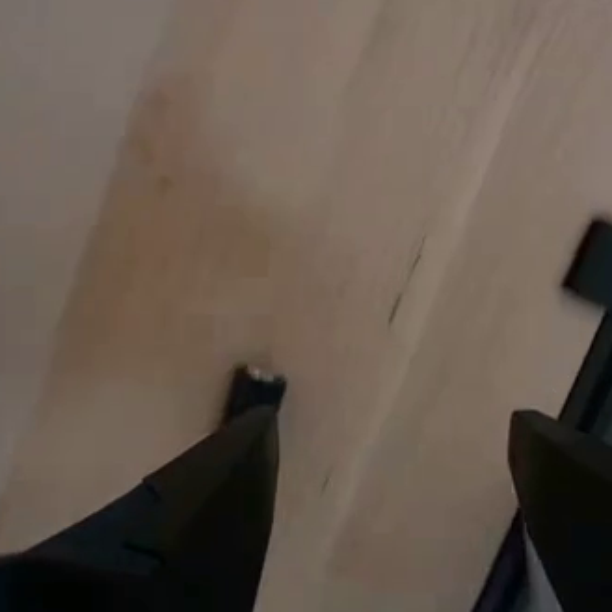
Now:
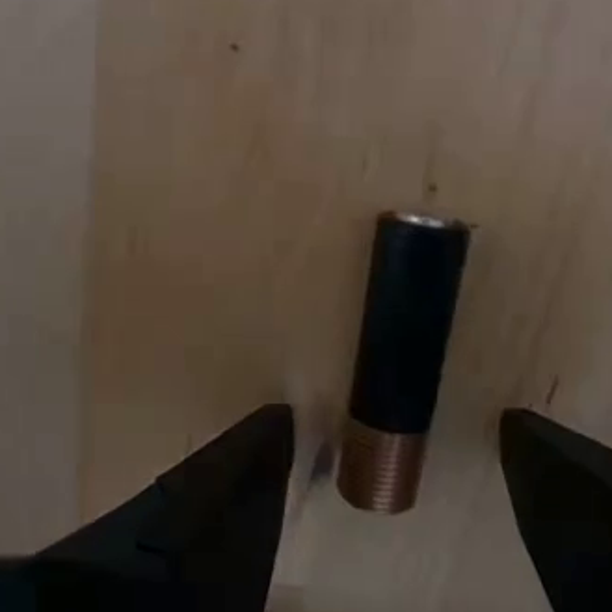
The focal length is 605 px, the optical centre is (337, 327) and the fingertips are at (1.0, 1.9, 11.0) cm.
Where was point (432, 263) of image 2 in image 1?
[262, 400]
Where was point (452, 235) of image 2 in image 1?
[278, 385]
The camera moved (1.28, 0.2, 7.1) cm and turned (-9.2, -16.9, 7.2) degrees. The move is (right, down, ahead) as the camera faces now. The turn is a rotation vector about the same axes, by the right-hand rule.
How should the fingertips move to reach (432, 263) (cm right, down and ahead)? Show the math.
Match in image 1: (262, 400)
Lens distortion: small
Without the rotation = (262, 400) rotated by (9.2, 16.9, -7.2) degrees = (445, 300)
Shift in y = 300 − 263 = 37 px
Pixels from centre = 300 − 327 = -27 px
Depth = (focal length × move down − pixels from centre × move ahead) ÷ shift = (605 × 0.2 − (-27) × 7.1) ÷ 37 = (121 − (-191.7)) ÷ 37 = 312.7 ÷ 37 = 8.5 cm
Right of the camera = (x − centre x) × depth ÷ focal length = (432 − 337) × 8.5 ÷ 605 = 1.3 cm
Down from the camera = (y − centre y) × depth ÷ focal length = (263 − 327) × 8.5 ÷ 605 = -0.9 cm
Offset = (right, down, depth) − fingertips = (1.3, -0.9, 8.5) − (1.0, 1.9, 11.0) = (0.3, -2.8, -2.5) cm
Between the fingers? no
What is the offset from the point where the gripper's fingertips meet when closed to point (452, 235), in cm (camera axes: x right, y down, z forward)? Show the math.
Match in image 1: (278, 385)
Lens distortion: small
Without the rotation = (278, 385) rotated by (9.2, 16.9, -7.2) degrees = (460, 283)
Shift in y = 283 − 235 = 48 px
Pixels from centre = 283 − 327 = -44 px
Depth = (focal length × move down − pixels from centre × move ahead) ÷ shift = (605 × 0.2 − (-44) × 7.1) ÷ 48 = (121 − (-312.4)) ÷ 48 = 433.4 ÷ 48 = 9.0 cm
Right of the camera = (x − centre x) × depth ÷ focal length = (452 − 337) × 9.0 ÷ 605 = 1.7 cm
Down from the camera = (y − centre y) × depth ÷ focal length = (235 − 327) × 9.0 ÷ 605 = -1.4 cm
Offset = (right, down, depth) − fingertips = (1.7, -1.4, 9.0) − (1.0, 1.9, 11.0) = (0.7, -3.3, -2.0) cm
Between the fingers? no
